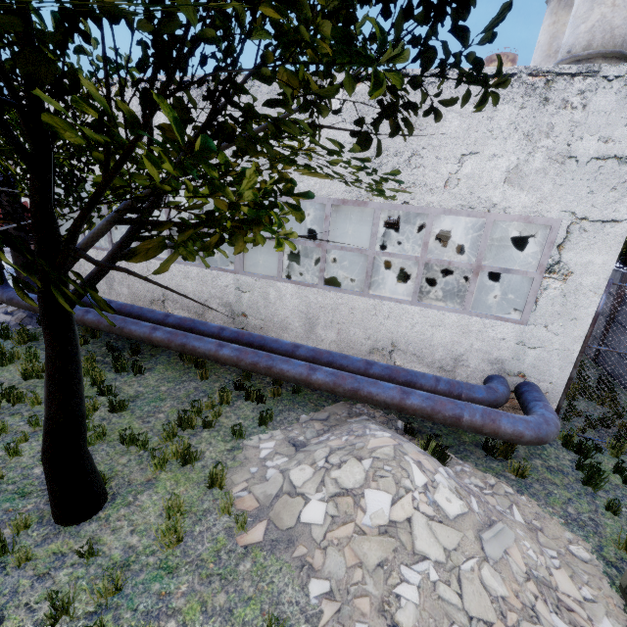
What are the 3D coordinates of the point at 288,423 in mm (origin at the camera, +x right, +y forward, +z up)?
(-599, 7516, -2642)

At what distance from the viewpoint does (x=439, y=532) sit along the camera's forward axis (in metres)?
4.64

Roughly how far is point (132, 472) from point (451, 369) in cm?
771

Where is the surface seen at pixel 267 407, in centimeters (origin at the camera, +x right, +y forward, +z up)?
(-117, 805, -240)

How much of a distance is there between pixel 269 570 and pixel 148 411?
15.2 feet

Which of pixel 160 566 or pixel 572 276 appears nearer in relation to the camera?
pixel 160 566

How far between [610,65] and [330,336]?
322 inches

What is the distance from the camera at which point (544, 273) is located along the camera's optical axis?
7191 millimetres

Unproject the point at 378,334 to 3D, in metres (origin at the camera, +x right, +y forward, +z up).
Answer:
(1.85, 8.89, -0.60)

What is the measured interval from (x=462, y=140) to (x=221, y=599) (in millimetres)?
9300

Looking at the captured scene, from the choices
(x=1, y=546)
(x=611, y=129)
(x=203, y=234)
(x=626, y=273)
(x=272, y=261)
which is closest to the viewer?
(x=203, y=234)

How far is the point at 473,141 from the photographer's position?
6918mm

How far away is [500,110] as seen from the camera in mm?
6617

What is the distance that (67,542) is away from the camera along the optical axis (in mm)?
4602

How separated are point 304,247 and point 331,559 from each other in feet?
39.2

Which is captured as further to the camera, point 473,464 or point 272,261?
point 272,261

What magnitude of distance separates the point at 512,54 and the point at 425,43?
102m

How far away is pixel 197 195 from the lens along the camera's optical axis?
298 cm

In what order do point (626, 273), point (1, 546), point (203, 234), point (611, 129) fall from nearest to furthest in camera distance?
point (203, 234) → point (1, 546) → point (611, 129) → point (626, 273)

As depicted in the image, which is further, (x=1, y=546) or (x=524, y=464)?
(x=524, y=464)

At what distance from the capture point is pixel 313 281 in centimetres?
1029

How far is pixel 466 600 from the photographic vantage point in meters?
4.12

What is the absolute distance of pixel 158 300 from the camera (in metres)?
11.2
